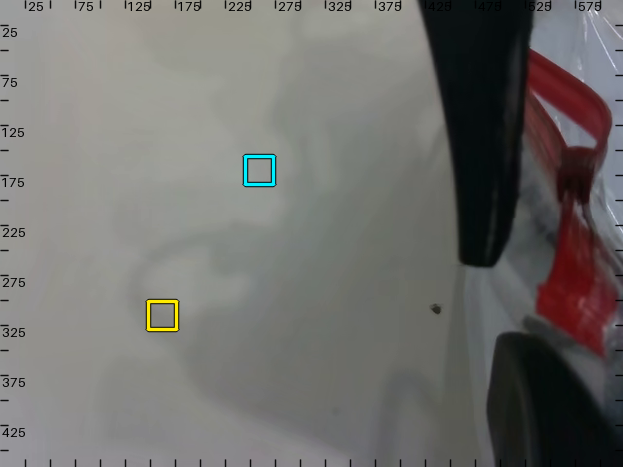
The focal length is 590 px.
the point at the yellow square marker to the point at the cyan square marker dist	8.4 cm
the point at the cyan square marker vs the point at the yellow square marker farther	the point at the cyan square marker
